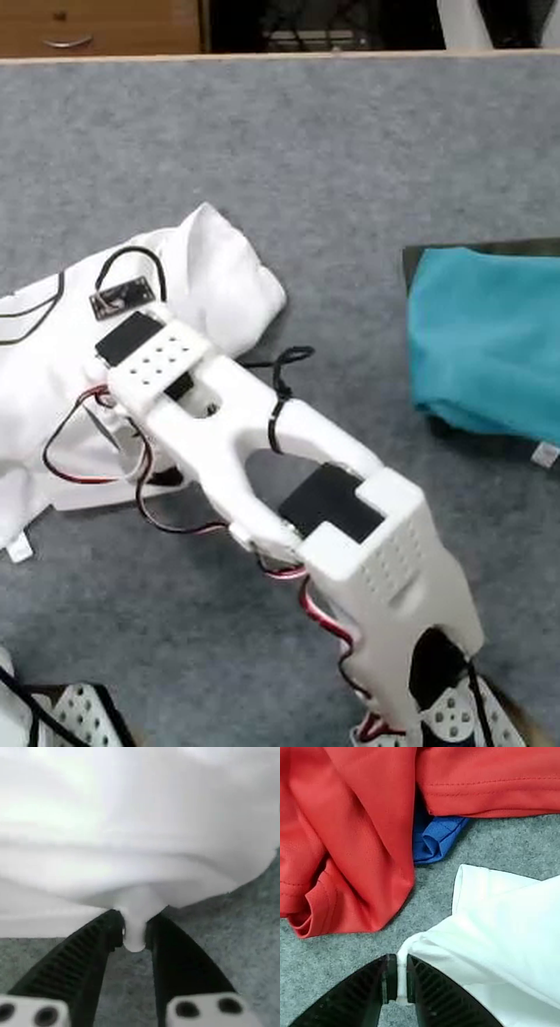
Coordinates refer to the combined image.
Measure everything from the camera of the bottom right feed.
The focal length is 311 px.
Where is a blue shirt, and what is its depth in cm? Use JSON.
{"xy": [435, 839], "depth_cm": 17.8}
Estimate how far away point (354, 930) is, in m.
0.192
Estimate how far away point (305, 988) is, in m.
0.204
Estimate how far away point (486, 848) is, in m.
0.191
